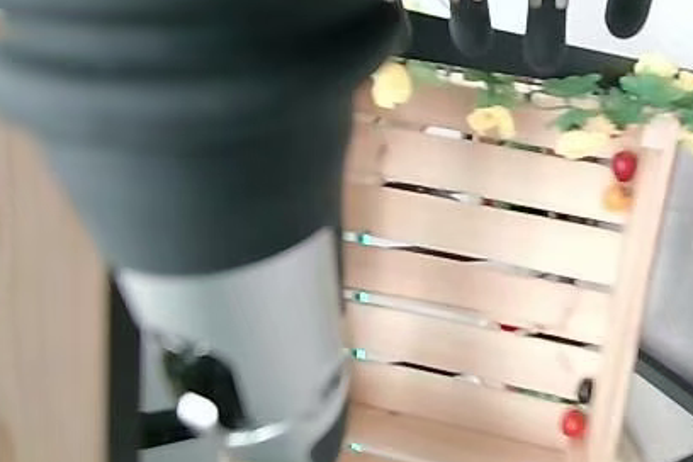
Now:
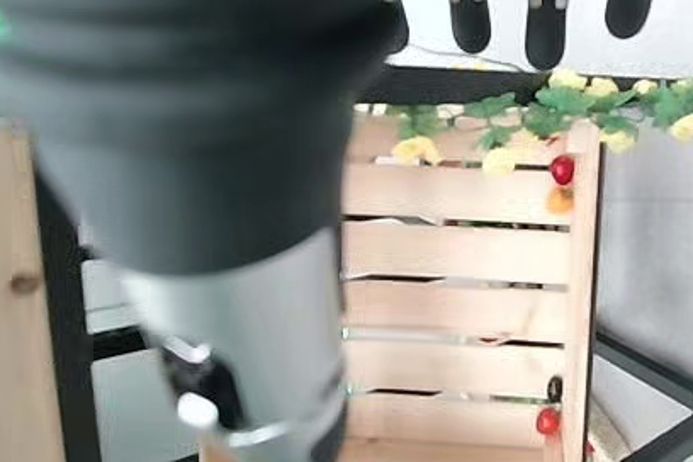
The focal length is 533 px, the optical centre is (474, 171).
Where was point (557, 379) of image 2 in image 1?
[589, 381]
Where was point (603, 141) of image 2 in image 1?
[682, 140]
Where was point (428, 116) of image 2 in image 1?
[506, 87]
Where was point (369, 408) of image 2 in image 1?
[394, 380]
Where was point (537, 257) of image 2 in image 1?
[587, 253]
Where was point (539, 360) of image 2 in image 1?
[572, 359]
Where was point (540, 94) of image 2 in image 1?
[625, 80]
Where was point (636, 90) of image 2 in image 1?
out of view
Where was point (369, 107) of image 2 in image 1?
[449, 69]
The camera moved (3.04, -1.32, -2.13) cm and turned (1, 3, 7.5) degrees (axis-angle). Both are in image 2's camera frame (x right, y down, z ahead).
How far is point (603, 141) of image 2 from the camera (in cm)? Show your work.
Match in image 1: (682, 140)
Lens distortion: small
Corrected for the turn = (682, 140) rotated by (-1, -3, -7.5) degrees = (645, 125)
Disparity in x = 645 - 603 = 42 px
Pixels from centre = 645 - 474 = 171 px
Depth = (focal length · move right - pixels from centre · move ahead) / disparity = (533 · 3.04 - 171 · (-2.13)) / 42 = (1620.32 - (-364.23)) / 42 = 1984.55 / 42 = 47.3 cm
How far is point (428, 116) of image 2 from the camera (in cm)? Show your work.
Match in image 1: (506, 87)
Lens distortion: small
Corrected for the turn = (506, 87) rotated by (-1, -3, -7.5) degrees = (468, 95)
Disparity in x = 468 - 428 = 40 px
Pixels from centre = 468 - 474 = -6 px
Depth = (focal length · move right - pixels from centre · move ahead) / disparity = (533 · 3.04 - (-6) · (-2.13)) / 40 = (1620.32 - 12.78) / 40 = 1607.54 / 40 = 40.2 cm
